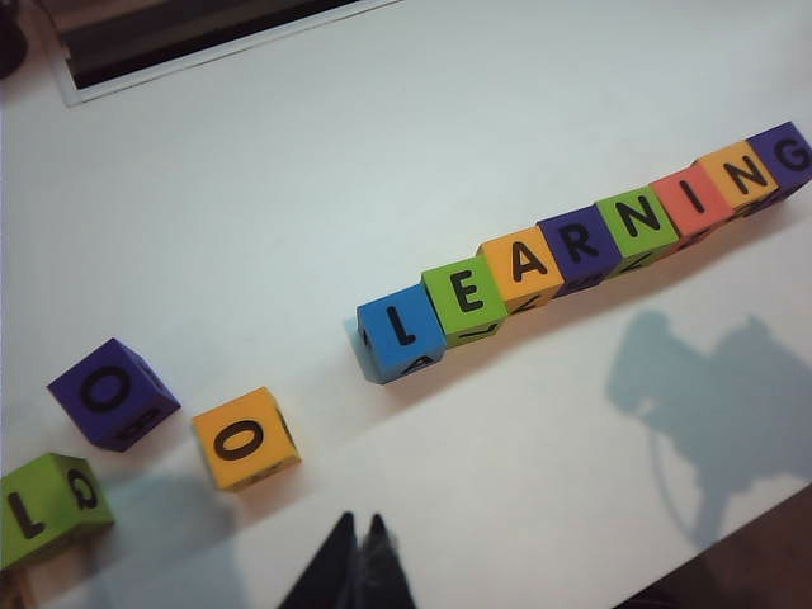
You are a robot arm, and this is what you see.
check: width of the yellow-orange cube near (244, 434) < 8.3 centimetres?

Yes

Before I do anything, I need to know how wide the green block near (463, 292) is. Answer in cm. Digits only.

4.8

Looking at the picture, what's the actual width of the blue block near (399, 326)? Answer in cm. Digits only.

5.3

